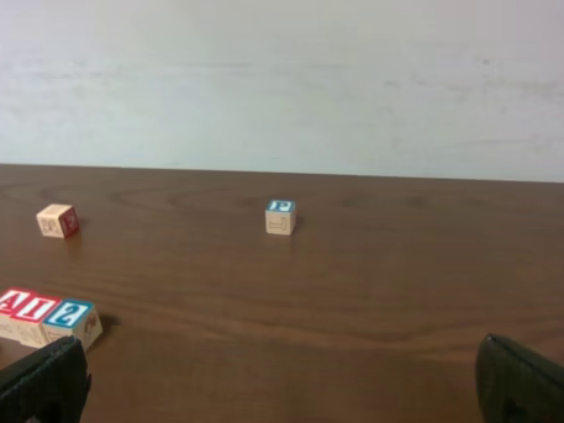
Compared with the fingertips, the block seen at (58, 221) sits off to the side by twenty-six centimetres to the left.
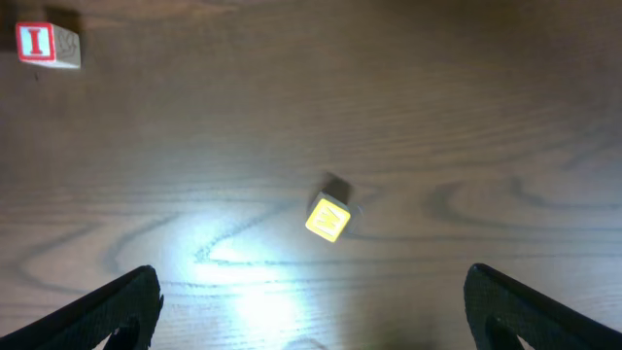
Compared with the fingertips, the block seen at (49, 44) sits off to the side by twenty-one centimetres to the left.
